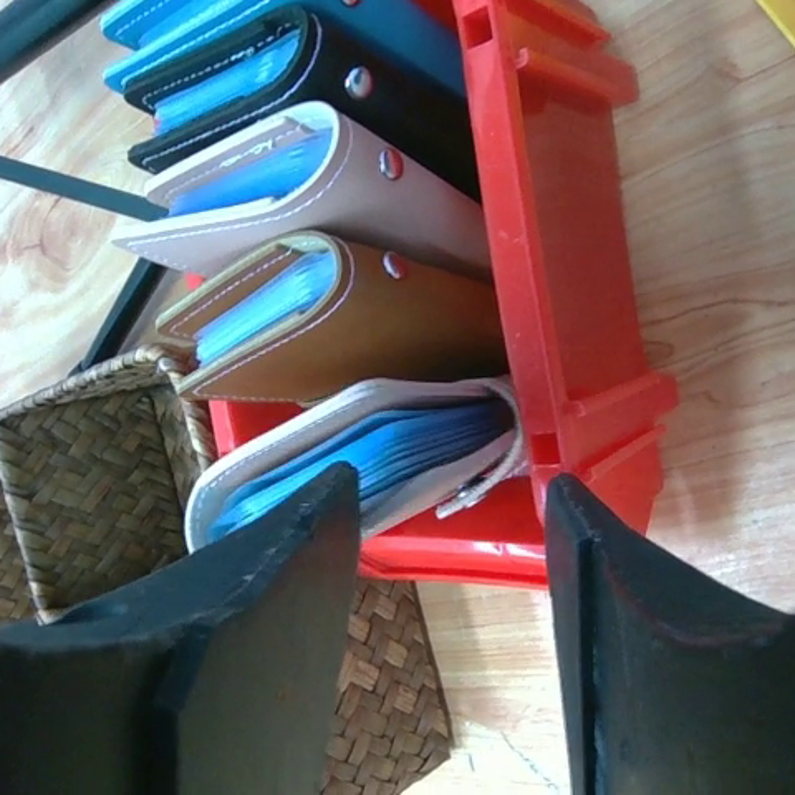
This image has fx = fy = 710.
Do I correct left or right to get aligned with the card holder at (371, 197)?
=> Looks like left.
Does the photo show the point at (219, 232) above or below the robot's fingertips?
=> The point at (219, 232) appears above the robot's fingertips in the photo.
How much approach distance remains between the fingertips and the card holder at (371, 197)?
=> Something like 45 mm.
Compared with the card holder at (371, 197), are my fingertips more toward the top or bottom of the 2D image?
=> The fingertips are nearer the bottom of the 2D image than the card holder at (371, 197).
